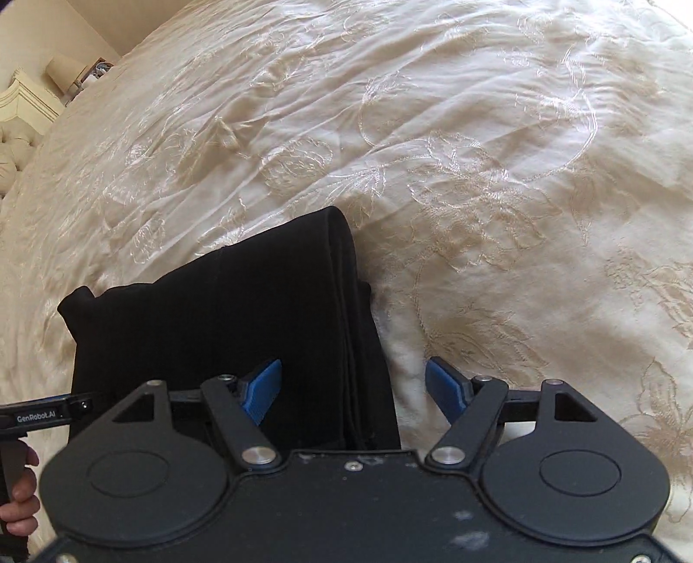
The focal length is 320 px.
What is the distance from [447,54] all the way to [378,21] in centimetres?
11.9

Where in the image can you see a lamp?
[65, 72]

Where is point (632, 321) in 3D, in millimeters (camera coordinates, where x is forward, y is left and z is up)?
(109, -129, -18)

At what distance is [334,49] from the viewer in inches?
10.46

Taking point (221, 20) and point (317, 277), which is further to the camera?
point (221, 20)

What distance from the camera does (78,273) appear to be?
0.984ft

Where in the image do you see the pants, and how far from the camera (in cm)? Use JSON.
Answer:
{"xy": [217, 329], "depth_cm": 15.4}

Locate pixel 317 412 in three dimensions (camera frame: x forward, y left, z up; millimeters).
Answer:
(131, 16, -56)

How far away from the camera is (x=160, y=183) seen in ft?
0.94

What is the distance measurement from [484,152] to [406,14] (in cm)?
22.7

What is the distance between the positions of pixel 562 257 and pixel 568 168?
0.189 ft

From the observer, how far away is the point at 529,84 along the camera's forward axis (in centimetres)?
17.4

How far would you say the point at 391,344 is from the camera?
15.9cm

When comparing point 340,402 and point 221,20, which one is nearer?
point 340,402

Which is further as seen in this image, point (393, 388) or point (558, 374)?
point (393, 388)

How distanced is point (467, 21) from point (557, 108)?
0.484ft

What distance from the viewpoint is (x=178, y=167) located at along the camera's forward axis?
28.1cm

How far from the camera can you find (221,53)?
367 millimetres

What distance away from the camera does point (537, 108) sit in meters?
0.17

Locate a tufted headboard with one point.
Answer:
[13,147]
